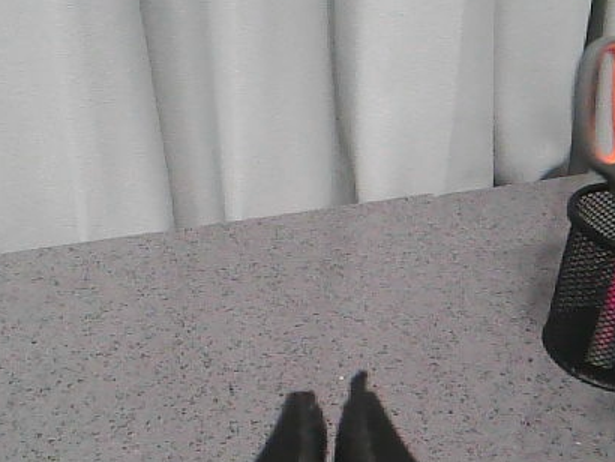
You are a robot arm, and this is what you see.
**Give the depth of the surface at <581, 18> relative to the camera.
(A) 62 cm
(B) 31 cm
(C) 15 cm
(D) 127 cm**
(A)

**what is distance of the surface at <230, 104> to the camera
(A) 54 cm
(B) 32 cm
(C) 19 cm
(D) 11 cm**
(A)

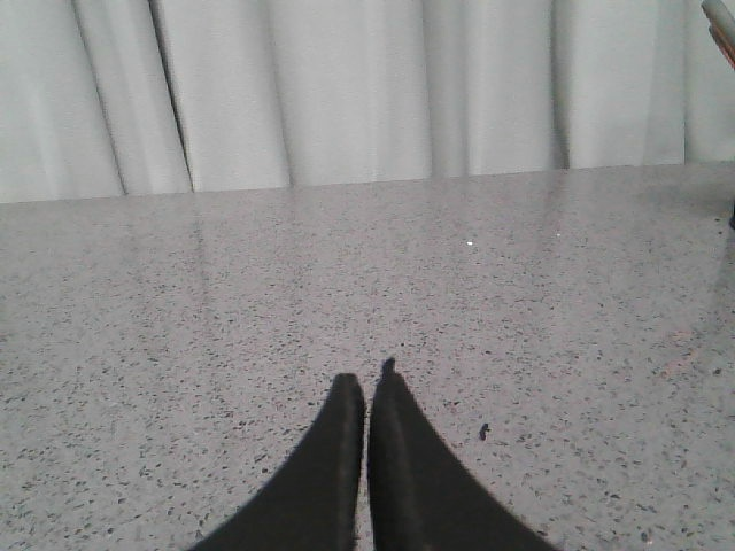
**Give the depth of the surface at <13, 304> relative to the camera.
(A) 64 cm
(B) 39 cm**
(B)

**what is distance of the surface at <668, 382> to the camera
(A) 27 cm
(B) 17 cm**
(A)

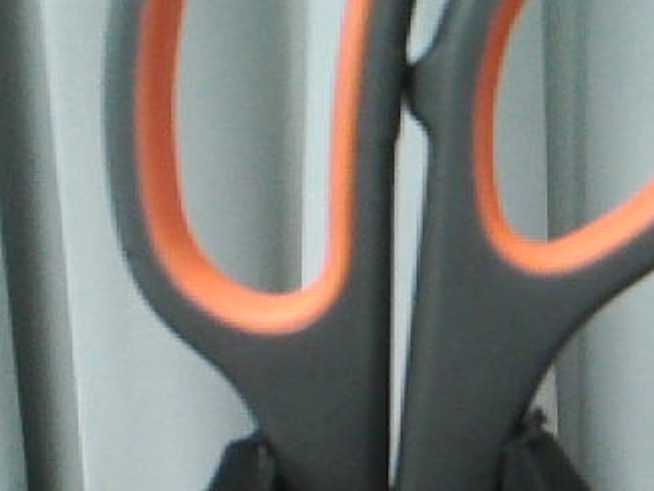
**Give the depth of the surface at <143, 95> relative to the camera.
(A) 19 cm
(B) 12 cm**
(B)

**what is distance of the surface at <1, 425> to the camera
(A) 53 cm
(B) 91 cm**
(A)

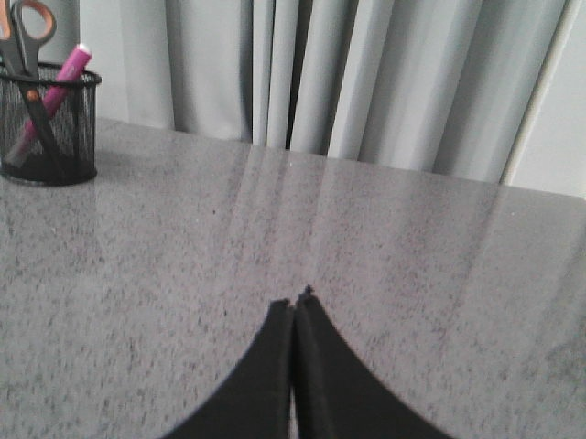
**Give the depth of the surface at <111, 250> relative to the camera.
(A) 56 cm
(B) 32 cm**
(B)

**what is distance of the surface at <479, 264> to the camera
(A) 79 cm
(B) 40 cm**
(B)

